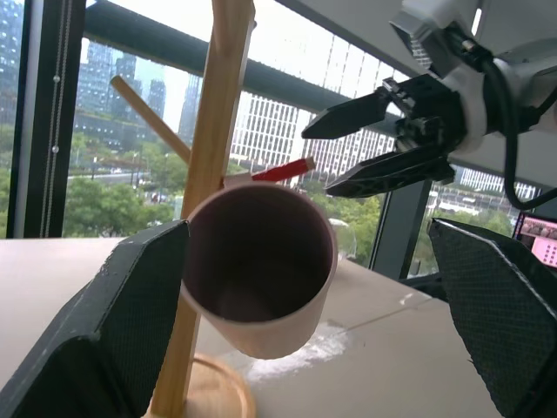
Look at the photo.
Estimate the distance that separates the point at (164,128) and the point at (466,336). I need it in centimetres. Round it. 18 cm
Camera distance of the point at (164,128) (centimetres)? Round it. 20 cm
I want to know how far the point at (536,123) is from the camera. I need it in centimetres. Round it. 24 cm
